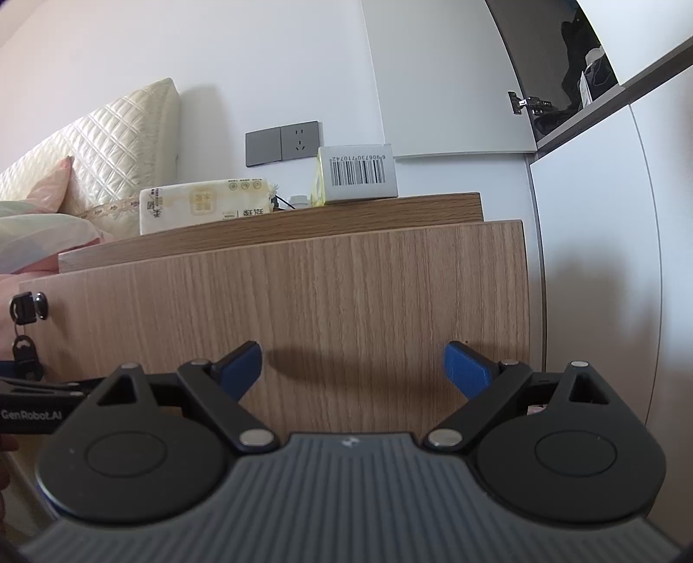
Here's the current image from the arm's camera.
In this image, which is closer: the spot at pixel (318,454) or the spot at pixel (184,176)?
the spot at pixel (318,454)

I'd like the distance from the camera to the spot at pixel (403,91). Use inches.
~24.9 in

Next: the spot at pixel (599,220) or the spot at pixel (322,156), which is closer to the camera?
the spot at pixel (322,156)

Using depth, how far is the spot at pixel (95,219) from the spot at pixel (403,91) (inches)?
~29.5 in

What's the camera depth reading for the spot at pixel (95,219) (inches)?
~21.5 in

